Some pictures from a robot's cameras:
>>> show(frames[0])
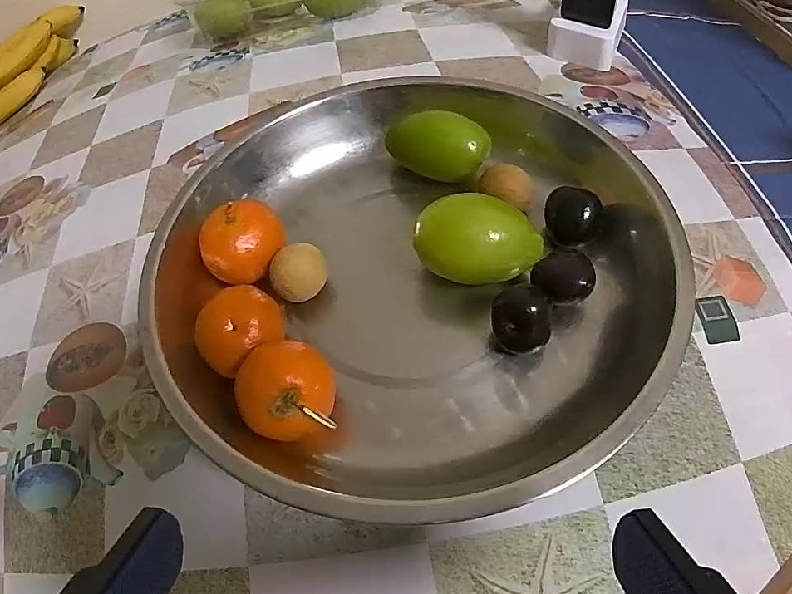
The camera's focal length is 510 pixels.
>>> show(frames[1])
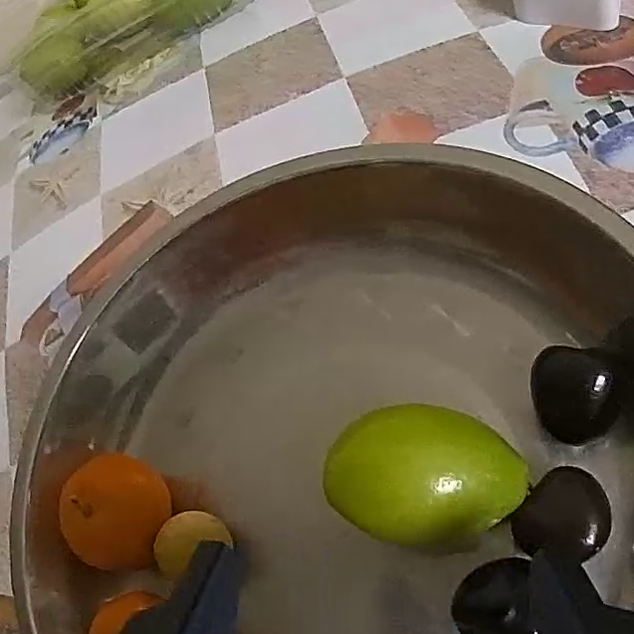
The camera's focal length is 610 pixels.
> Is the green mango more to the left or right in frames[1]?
right
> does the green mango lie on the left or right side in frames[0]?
left
